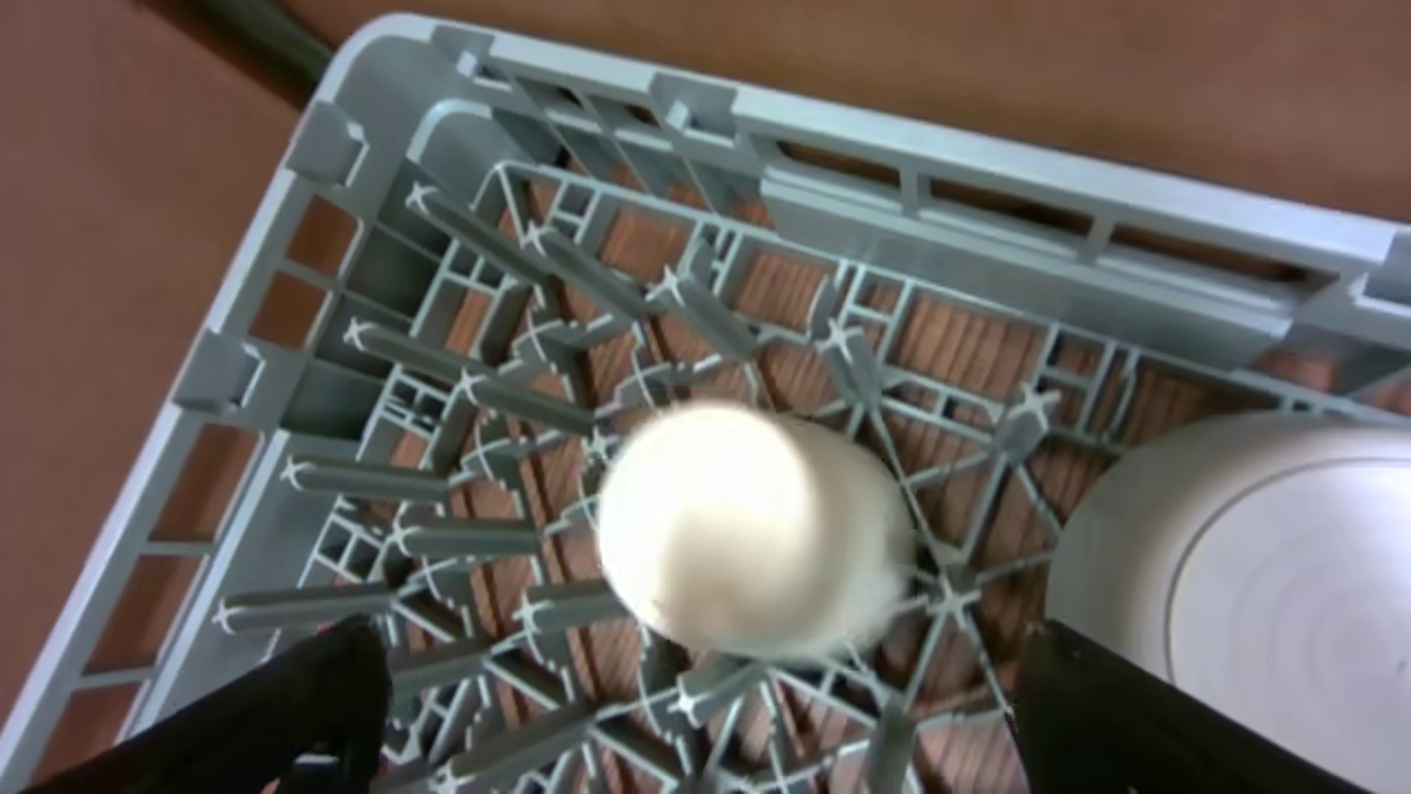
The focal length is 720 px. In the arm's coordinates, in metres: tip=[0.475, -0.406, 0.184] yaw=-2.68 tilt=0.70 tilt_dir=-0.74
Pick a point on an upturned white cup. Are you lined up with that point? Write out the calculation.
Upturned white cup: pixel (750, 537)
Where the gripper would land if lowered straight down: (791, 614)
Gap right in the picture ≈ -0.009 m
Gap up in the picture ≈ 0.017 m
Picture right, in the arm's axes = (cos(yaw), sin(yaw)) = (cos(-2.68), sin(-2.68)) = (-0.895, -0.445)
Picture up, in the arm's axes = (-sin(yaw), cos(yaw)) = (0.445, -0.895)
Move = gap right × picture right + gap up × picture up = -0.009 × (-0.895, -0.445) + 0.017 × (0.445, -0.895) = (0.016, -0.011) m
Goal = tip + move = (0.475, -0.406) + (0.016, -0.011) = (0.491, -0.417) m
Distance to move = √(0.016² + (-0.011)²) = 0.019 m
Lined up (within 0.02 m)? 0.019 < 0.02, so yes
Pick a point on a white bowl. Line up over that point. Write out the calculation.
White bowl: pixel (1257, 576)
Where the gripper would land if lowered straight down: (791, 614)
Gap right in the picture ≈ 0.097 m
Gap up in the picture ≈ 0.009 m
Picture right, in the arm's axes = (cos(yaw), sin(yaw)) = (cos(-2.68), sin(-2.68)) = (-0.895, -0.445)
Picture up, in the arm's axes = (-sin(yaw), cos(yaw)) = (0.445, -0.895)
Move = gap right × picture right + gap up × picture up = 0.097 × (-0.895, -0.445) + 0.009 × (0.445, -0.895) = (-0.083, -0.051) m
Goal = tip + move = (0.475, -0.406) + (-0.083, -0.051) = (0.392, -0.457) m
Distance to move = √((-0.083)² + (-0.051)²) = 0.097 m
Already lined up (within 0.02 m)? 0.097 ≥ 0.02, so no
